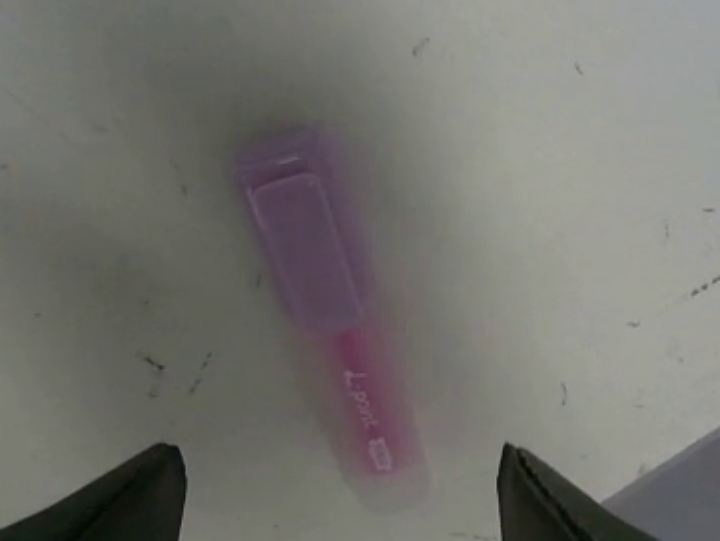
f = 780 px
**Question:** The pink highlighter at 332,340 closer than 6 inches to the lens? Reply YES or NO.
**Answer:** NO.

**Question:** The point at 599,252 closer than 19 inches to the lens? Reply YES or NO.
**Answer:** YES.

**Question:** The point at 340,308 closer than 4.1 inches to the lens? Reply YES or NO.
**Answer:** NO.

**Question:** The point at 38,390 closer than 5.5 inches to the lens? Reply YES or NO.
**Answer:** NO.

**Question:** The point at 298,324 closer than 20 inches to the lens? Reply YES or NO.
**Answer:** YES.

